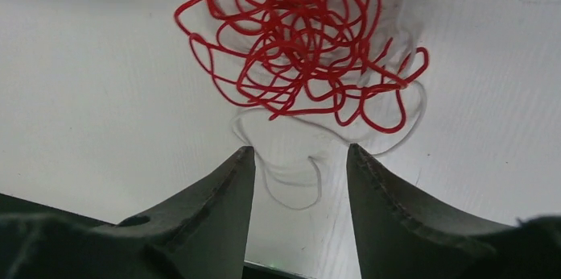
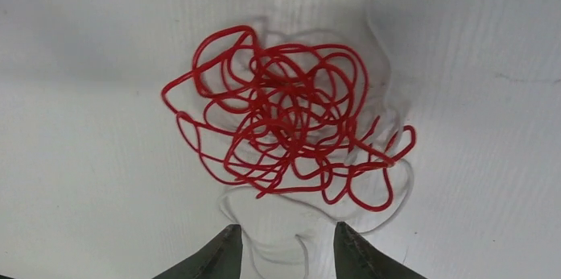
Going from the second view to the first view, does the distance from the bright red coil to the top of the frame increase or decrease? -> decrease
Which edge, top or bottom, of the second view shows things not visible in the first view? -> top
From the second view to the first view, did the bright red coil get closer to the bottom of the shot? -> no
